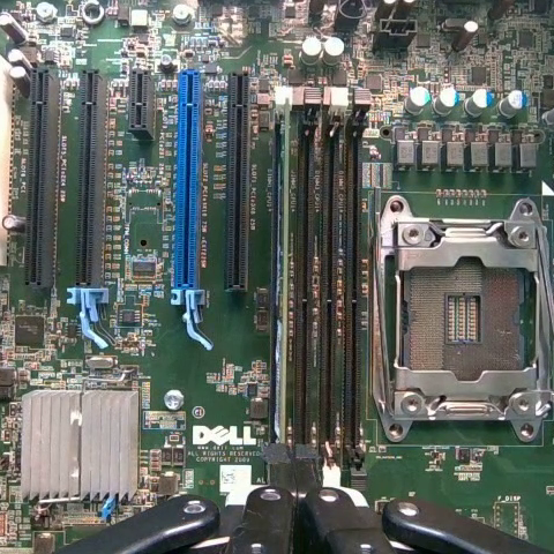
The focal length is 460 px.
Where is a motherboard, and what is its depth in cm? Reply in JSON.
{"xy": [217, 236], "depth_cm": 19.3}
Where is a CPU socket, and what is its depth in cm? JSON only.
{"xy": [466, 337], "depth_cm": 19.1}
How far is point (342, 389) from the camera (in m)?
0.189
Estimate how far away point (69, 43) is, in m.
0.195
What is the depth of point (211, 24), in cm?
19.6
